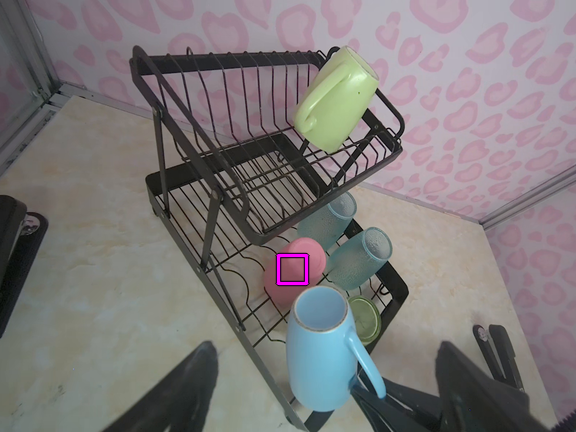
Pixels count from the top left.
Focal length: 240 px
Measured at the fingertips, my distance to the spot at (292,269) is 24.6 centimeters.
